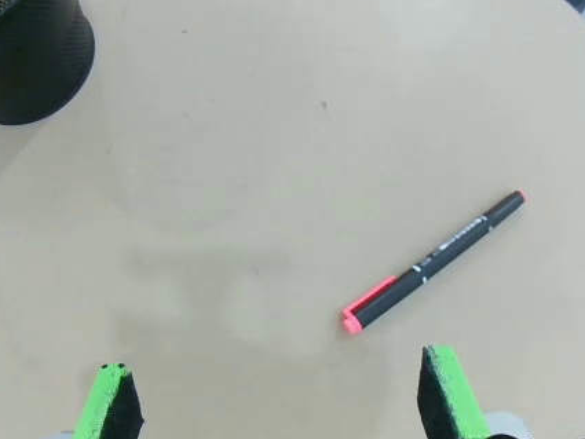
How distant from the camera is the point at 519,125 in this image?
28.8 cm

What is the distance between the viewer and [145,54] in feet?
0.837

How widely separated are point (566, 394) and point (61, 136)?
329 millimetres

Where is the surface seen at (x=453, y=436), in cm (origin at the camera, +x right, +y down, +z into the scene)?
(3.5, 4.6, 9.6)

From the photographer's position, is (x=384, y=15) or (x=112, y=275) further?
(x=384, y=15)

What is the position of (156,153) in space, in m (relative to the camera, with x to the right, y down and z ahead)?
(-0.069, -0.034, 0.247)

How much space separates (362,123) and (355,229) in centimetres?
5.9

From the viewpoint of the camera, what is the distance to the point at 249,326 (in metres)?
0.240

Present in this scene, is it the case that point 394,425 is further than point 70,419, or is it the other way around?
point 394,425

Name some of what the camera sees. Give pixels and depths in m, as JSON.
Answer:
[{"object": "dark pen", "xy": [432, 262], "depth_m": 0.251}]

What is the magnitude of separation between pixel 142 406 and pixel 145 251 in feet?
0.253

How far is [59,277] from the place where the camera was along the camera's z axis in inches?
8.99

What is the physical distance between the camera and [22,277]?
8.85 inches

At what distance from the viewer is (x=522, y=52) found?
298mm

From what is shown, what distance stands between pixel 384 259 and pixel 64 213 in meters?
0.167

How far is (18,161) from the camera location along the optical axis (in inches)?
9.20

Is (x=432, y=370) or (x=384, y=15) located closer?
(x=432, y=370)

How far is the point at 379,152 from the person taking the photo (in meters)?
0.268
